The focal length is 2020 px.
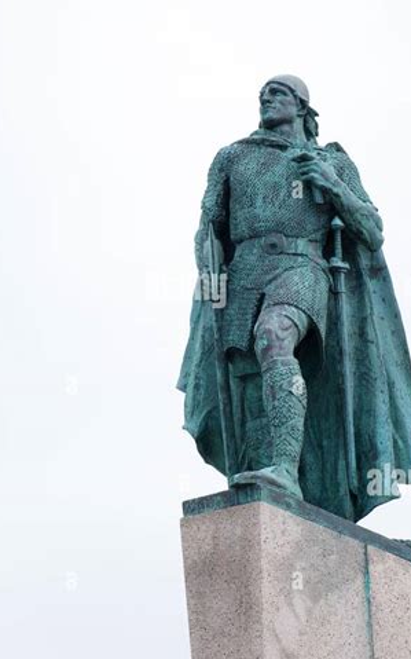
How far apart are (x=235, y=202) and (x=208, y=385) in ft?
4.42

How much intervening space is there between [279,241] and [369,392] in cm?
129

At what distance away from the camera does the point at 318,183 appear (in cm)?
1443

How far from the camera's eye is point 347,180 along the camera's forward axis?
48.8 ft

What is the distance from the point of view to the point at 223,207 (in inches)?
584

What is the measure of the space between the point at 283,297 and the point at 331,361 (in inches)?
29.0

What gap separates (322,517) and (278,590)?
0.72m

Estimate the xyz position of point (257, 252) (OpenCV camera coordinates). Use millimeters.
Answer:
(372, -549, 14417)

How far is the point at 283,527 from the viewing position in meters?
12.9

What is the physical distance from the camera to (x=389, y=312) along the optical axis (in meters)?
14.9

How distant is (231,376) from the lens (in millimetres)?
14472

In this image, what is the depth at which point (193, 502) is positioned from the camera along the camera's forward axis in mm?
13300

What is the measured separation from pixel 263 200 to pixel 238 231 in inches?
11.5

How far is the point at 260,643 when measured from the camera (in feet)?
41.3

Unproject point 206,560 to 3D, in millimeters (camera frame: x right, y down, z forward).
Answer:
(9, 1494, 13091)

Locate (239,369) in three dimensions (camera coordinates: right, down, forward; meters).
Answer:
(0.24, 0.28, 14.41)

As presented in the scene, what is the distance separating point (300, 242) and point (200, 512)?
2272mm

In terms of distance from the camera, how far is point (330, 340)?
571 inches
